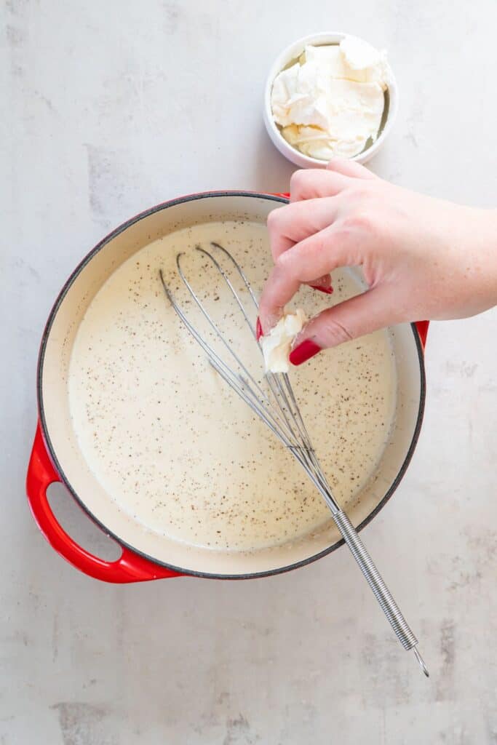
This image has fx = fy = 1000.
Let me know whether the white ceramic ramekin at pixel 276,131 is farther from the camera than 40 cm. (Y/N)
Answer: Y
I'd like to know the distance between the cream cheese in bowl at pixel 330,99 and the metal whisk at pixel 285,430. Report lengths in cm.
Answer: 23.2 cm
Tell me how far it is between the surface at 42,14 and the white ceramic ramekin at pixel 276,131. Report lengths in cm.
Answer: 19.4 cm
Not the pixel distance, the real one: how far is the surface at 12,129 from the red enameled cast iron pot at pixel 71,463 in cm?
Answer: 24.6 cm
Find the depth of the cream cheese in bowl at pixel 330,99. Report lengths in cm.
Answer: 68.1 cm
